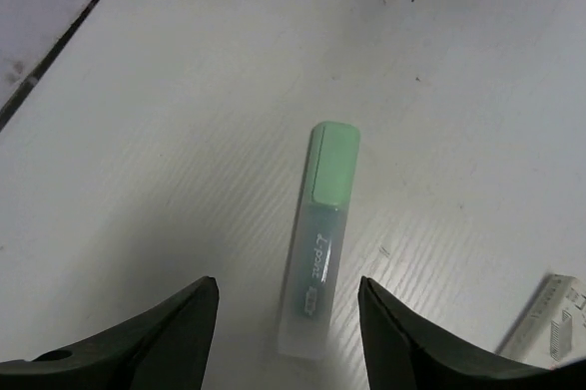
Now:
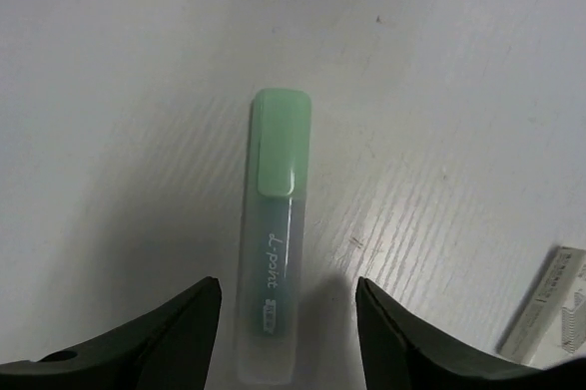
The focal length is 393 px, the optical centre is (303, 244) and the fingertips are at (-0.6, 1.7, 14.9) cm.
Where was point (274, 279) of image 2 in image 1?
[317, 271]
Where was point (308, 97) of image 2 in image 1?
[359, 131]
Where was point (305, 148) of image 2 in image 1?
[352, 170]
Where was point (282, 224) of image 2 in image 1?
[328, 228]
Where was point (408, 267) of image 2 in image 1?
[426, 277]
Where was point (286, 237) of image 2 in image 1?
[330, 238]
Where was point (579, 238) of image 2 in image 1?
[568, 268]
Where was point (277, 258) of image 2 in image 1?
[321, 254]
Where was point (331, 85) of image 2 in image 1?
[376, 125]
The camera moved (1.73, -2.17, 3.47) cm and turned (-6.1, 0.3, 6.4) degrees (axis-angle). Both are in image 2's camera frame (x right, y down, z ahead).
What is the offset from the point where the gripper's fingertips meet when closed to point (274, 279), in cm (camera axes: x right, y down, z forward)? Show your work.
Same point in image 1: (317, 271)
Lens distortion: small
Without the rotation = (317, 271) rotated by (6.1, -0.3, -6.4) degrees = (316, 228)
Parallax in y = 228 - 279 = -51 px
Pixels from centre = 228 - 244 = -16 px
Depth = (focal length * move down - pixels from centre * move ahead) / parallax = (393 * (-2.17) - (-16) * 3.47) / (-51) = (-852.81 - (-55.52)) / (-51) = -797.29 / (-51) = 15.6 cm
Right of the camera = (x - centre x) * depth / focal length = (274 - 303) * 15.6 / 393 = -1.2 cm
Down from the camera = (y - centre y) * depth / focal length = (279 - 244) * 15.6 / 393 = 1.4 cm
From the fingertips = (right, down, depth) - fingertips = (-1.2, 1.4, 15.6) - (-0.6, 1.7, 14.9) = (-0.6, -0.3, 0.7) cm
If I closed now, would that point be between the fingertips? maybe
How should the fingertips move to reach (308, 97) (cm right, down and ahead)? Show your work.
Same point in image 1: (359, 131)
Lens distortion: small
Without the rotation = (359, 131) rotated by (6.1, -0.3, -6.4) degrees = (343, 79)
Parallax in x = 343 - 308 = 35 px
Pixels from centre = 343 - 303 = 40 px
Depth = (focal length * move right - pixels from centre * move ahead) / parallax = (393 * 1.73 - 40 * 3.47) / 35 = (679.89 - 138.8) / 35 = 541.09 / 35 = 15.5 cm
Right of the camera = (x - centre x) * depth / focal length = (308 - 303) * 15.5 / 393 = 0.2 cm
Down from the camera = (y - centre y) * depth / focal length = (97 - 244) * 15.5 / 393 = -5.8 cm
From the fingertips = (right, down, depth) - fingertips = (0.2, -5.8, 15.5) - (-0.6, 1.7, 14.9) = (0.8, -7.5, 0.6) cm
If I closed now, would that point be between the fingertips? no
